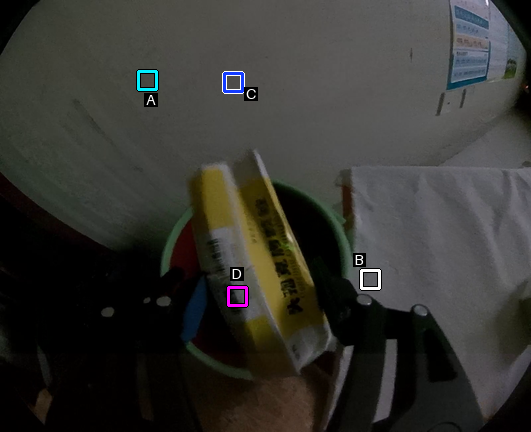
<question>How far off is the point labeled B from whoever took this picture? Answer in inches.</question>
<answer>7.3 inches.</answer>
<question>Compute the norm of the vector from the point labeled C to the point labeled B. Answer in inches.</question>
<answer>12.3 inches.</answer>
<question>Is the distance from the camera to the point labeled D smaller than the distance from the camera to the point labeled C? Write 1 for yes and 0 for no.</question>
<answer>1</answer>
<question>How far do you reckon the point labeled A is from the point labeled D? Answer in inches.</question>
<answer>11.5 inches.</answer>
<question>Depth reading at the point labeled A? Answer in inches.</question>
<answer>8.3 inches.</answer>
